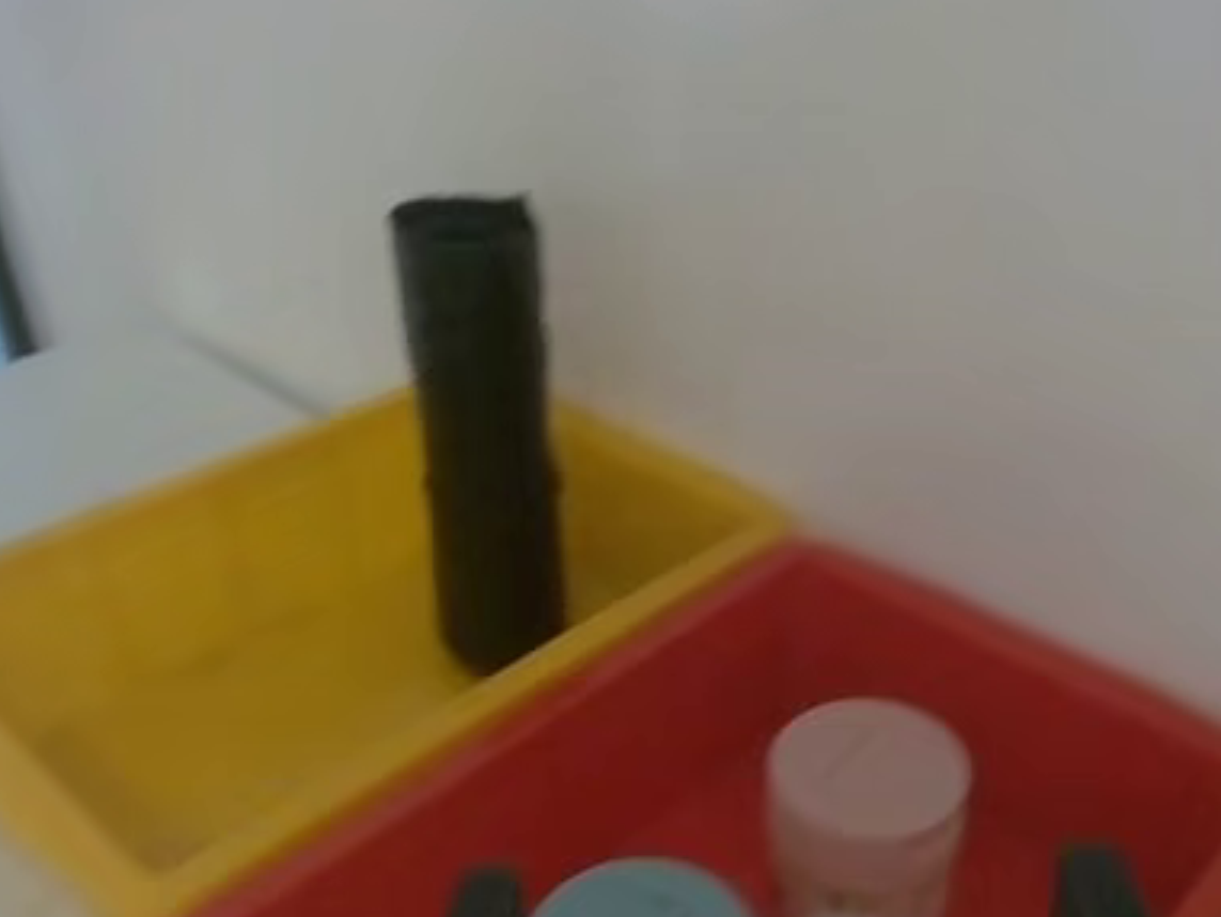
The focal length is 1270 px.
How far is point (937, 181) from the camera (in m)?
0.340
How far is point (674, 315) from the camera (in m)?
0.431
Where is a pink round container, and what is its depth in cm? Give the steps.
Position in the image: (863, 771)
Endpoints: (777, 860), (953, 860)
Apparent size = 953 − 777 = 176 px
True size ≈ 4.3 cm
Distance = focal length × true size ÷ apparent size = 1270 × 4.3 ÷ 176 = 31.0 cm
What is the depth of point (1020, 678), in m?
0.366
